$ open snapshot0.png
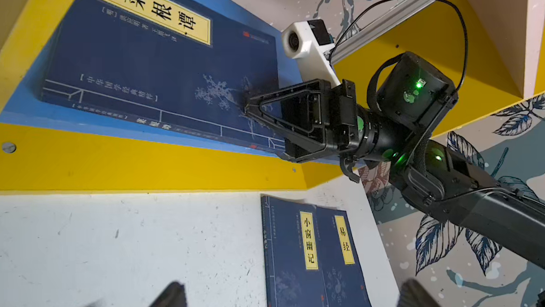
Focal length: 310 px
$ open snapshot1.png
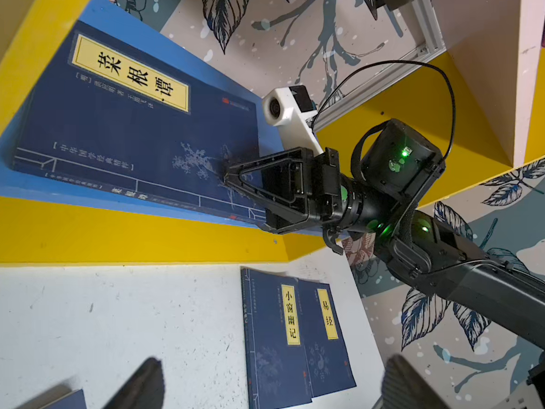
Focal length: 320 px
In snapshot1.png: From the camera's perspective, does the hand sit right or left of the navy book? right
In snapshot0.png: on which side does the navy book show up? left
